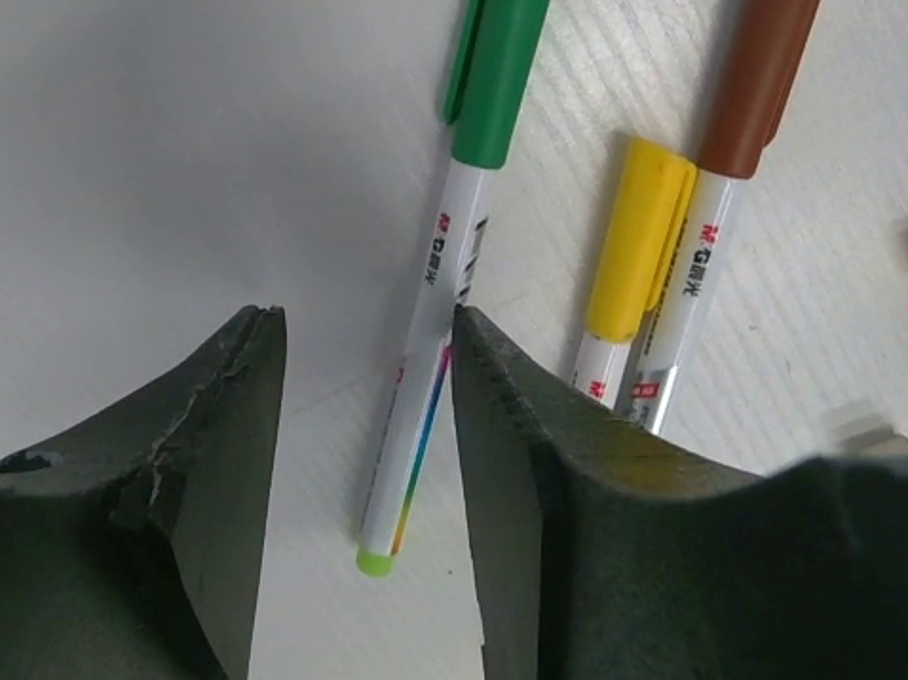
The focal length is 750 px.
true width of the yellow pen cap located at <658, 177>: 1.4 cm
the yellow pen cap located at <658, 177> measured length: 4.0 cm
the yellow pen cap located at <658, 177> camera range: 14.2 cm
